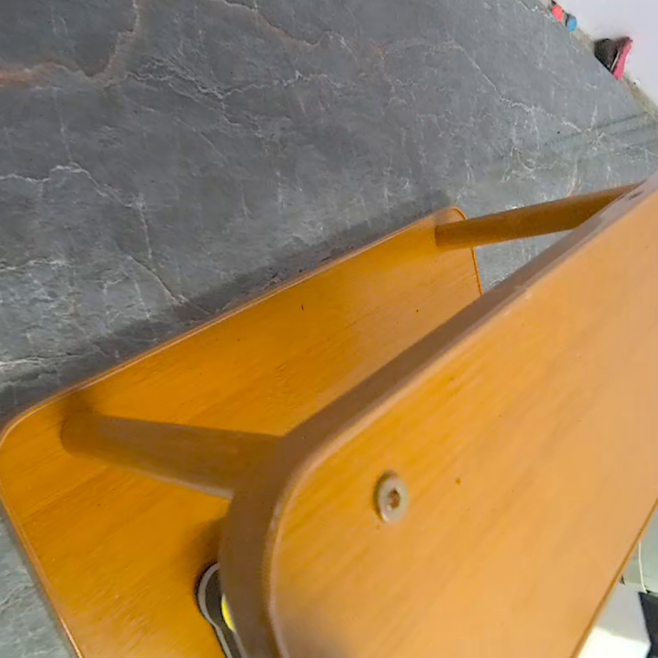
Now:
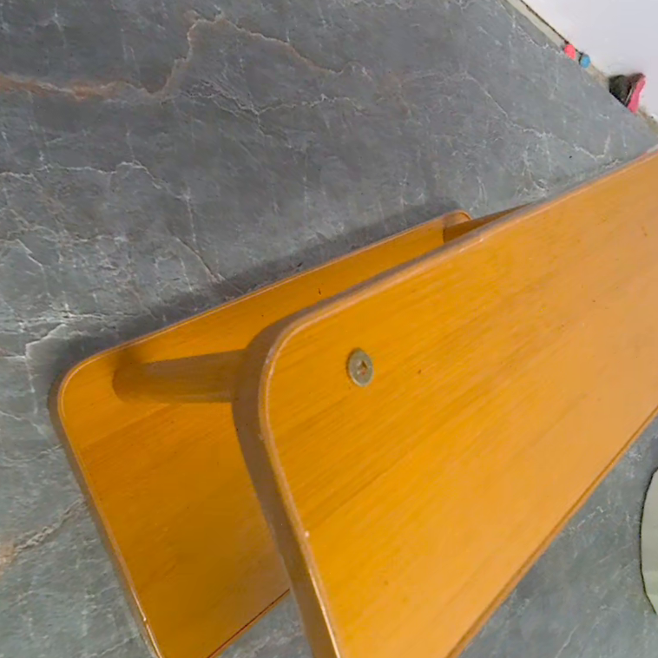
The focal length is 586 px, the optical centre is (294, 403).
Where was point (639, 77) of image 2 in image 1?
[625, 41]
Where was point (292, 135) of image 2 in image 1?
[262, 123]
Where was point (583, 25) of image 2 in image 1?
out of view
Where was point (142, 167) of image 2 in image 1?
[83, 172]
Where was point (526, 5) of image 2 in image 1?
out of view
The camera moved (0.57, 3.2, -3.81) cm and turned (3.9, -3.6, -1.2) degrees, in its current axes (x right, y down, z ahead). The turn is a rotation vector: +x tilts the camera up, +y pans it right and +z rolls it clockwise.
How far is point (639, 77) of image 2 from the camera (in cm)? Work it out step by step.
Same point in image 1: (625, 41)
Lens distortion: small, but non-square pixels can throw off triangulation
Depth by eye ≈ 57.9 cm
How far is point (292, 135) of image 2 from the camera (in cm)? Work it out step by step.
Same point in image 1: (262, 123)
Lens distortion: small, but non-square pixels can throw off triangulation
Depth by eye ≈ 30.6 cm
